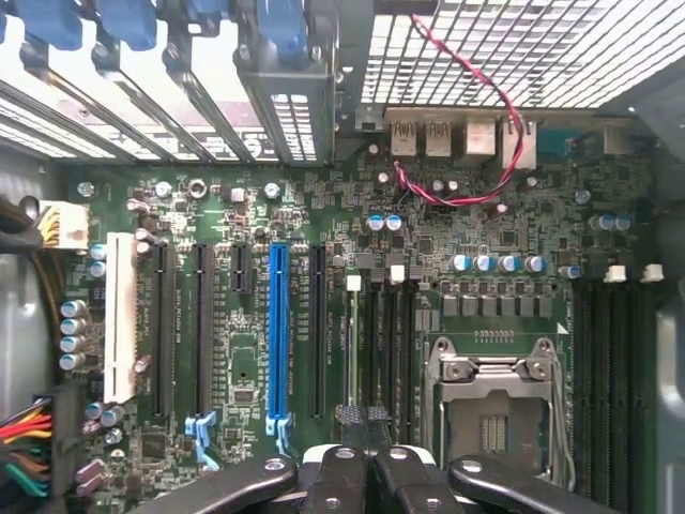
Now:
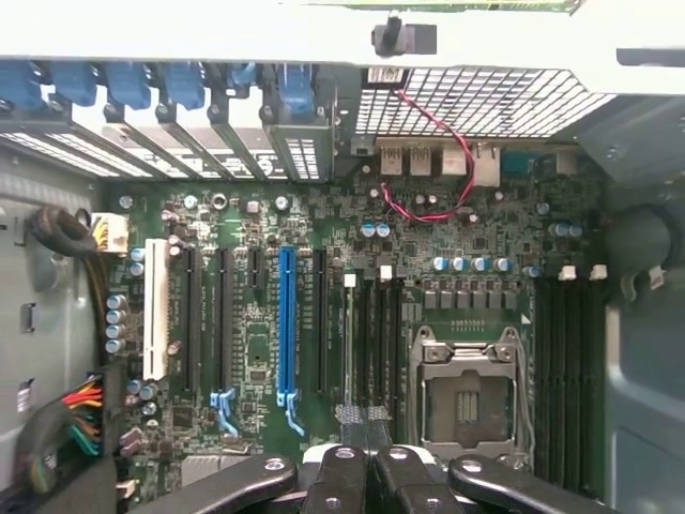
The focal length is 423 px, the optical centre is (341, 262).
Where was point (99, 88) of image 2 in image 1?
[9, 19]
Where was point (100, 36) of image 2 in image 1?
out of view
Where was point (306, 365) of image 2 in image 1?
[301, 384]
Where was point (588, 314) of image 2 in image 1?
[637, 322]
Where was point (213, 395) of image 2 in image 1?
[189, 421]
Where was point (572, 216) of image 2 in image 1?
[616, 207]
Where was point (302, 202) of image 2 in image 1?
[296, 190]
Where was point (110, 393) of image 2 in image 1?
[62, 420]
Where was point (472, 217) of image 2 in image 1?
[500, 207]
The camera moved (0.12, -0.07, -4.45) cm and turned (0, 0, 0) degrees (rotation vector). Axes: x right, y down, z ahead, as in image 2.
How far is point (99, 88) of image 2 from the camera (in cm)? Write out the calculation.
Match in image 1: (9, 19)
Lens distortion: small
Without the rotation = (9, 19) rotated by (0, 0, 0) degrees = (9, 19)
Shift in x = 9 - 99 = -90 px
Pixels from centre = 9 - 341 = -332 px
Depth = (focal length * move right - pixels from centre * move ahead) / shift = (423 * 0.12 - (-332) * (-4.45)) / (-90) = (50.76 - 1477.4) / (-90) = -1426.64 / (-90) = 15.9 cm
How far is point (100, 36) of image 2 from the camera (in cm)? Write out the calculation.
Match in image 1: out of view, so can't triangulate
Depth by eye ≈ 12.2 cm
